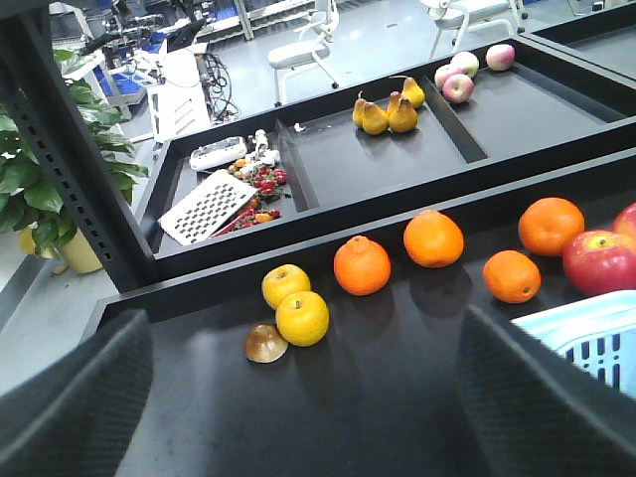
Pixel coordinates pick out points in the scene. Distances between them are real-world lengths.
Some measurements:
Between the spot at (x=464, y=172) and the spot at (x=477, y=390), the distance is 86.8 cm.
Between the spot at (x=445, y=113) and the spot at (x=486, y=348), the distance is 124.6 cm.
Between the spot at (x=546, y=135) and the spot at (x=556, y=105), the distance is 16.0 cm.
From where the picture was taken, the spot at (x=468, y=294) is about 75.7 cm away.
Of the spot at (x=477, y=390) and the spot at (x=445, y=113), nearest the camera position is the spot at (x=477, y=390).
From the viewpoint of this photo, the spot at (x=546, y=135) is 110.2 cm away.
